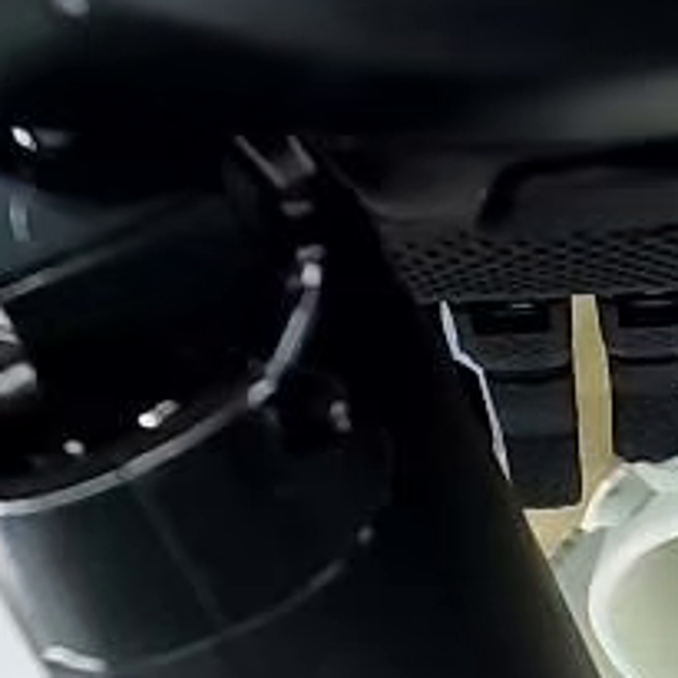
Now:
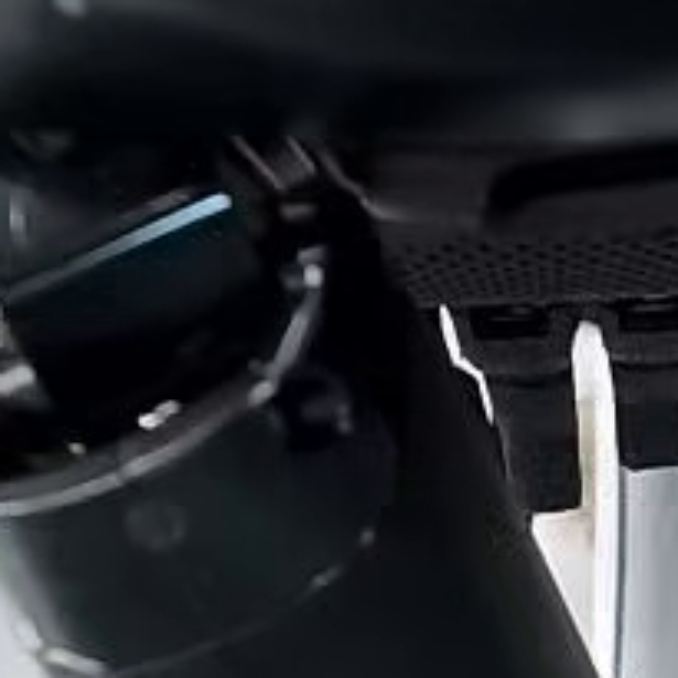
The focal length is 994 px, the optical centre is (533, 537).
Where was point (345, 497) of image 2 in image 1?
on the gripper
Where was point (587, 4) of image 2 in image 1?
on the gripper
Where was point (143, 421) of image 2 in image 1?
on the gripper
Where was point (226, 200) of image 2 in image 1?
on the gripper
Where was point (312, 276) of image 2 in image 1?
on the gripper
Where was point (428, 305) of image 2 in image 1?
on the gripper
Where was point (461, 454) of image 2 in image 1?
on the gripper
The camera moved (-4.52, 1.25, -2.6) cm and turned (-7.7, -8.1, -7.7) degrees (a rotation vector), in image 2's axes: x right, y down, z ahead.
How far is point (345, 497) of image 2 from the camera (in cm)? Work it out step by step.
Match in image 1: it moves with the camera, so can't triangulate
Depth by eye: about 5.9 cm
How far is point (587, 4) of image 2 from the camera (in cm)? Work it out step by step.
Match in image 1: it moves with the camera, so can't triangulate
Depth by eye: about 4.8 cm
